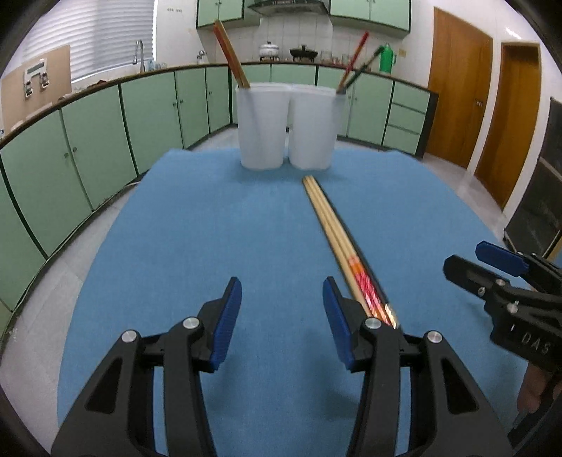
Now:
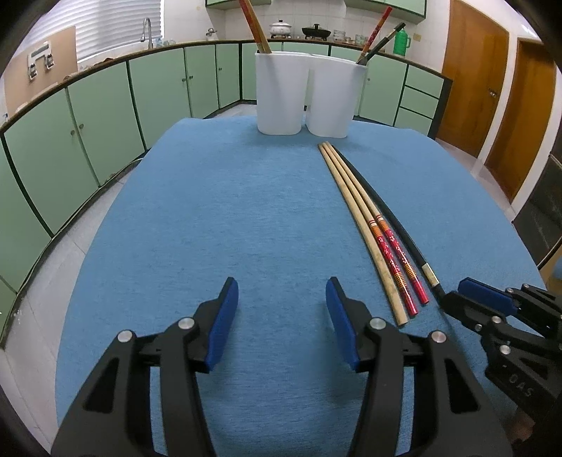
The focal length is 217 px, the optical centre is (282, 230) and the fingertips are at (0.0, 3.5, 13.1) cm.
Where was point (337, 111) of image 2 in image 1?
[318, 142]
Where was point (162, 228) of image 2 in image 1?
[157, 253]
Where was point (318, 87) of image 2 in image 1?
[298, 120]
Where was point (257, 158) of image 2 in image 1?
[242, 194]
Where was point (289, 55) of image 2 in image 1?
[269, 90]
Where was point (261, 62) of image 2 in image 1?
[241, 97]
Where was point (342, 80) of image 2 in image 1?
[322, 112]
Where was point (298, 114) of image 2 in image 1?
[279, 147]
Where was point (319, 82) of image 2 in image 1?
[299, 115]
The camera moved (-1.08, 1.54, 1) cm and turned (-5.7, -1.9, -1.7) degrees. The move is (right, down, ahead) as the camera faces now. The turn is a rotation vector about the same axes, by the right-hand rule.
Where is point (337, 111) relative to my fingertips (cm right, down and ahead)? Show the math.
In image 1: (318, 142)
Lens distortion: too large to triangulate
Estimated depth ≈ 26.5 cm
Right of the camera ≈ 7.7 cm
Down from the camera ≈ -16.6 cm
Offset = (right, down, depth) - fingertips = (7.7, -16.6, 26.5) - (0.0, 3.5, 13.1) = (7.7, -20.1, 13.4) cm
Between the fingers? no
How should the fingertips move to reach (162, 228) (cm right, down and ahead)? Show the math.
In image 1: (157, 253)
Lens distortion: too large to triangulate
Estimated depth ≈ 16.6 cm
Right of the camera ≈ -10.4 cm
Down from the camera ≈ -0.2 cm
Offset = (right, down, depth) - fingertips = (-10.4, -0.2, 16.6) - (0.0, 3.5, 13.1) = (-10.4, -3.7, 3.5) cm
Between the fingers? no
